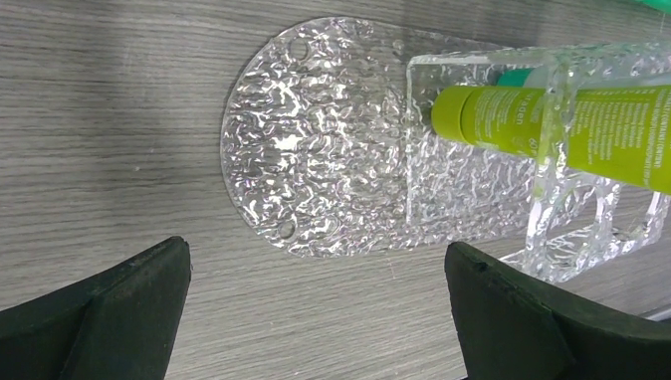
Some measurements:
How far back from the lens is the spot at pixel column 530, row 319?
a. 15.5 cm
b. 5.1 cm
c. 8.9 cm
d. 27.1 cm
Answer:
c
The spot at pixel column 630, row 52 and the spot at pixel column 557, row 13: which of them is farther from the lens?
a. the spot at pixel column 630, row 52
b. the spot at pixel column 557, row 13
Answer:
b
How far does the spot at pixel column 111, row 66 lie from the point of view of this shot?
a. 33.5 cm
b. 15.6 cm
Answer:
b
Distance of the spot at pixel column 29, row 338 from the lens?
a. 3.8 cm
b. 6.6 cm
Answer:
b
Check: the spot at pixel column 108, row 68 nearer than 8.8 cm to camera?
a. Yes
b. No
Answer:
b
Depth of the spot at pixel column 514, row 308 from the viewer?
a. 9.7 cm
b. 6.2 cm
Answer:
a
